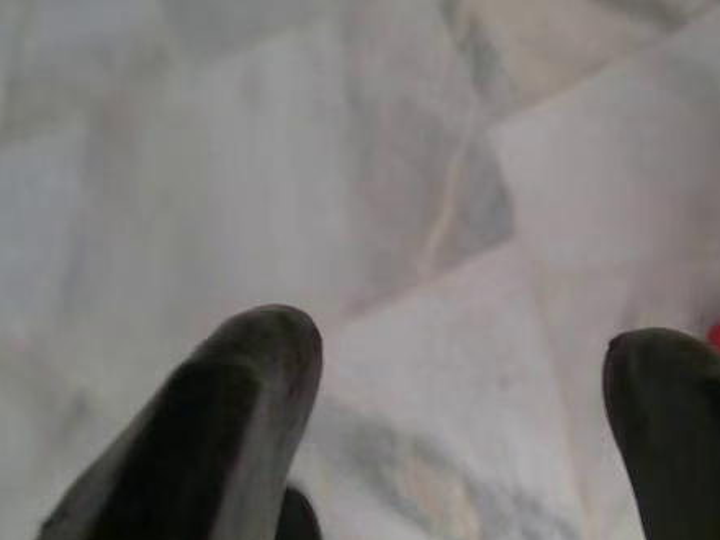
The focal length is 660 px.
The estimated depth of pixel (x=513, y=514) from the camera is 61.2 centimetres.
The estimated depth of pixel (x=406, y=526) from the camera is 61.1 centimetres.
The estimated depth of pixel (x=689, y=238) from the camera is 73.6 centimetres.
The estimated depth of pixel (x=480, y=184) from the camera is 72.1 centimetres.
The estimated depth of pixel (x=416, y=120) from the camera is 74.1 centimetres.
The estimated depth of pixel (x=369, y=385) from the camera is 64.9 centimetres.
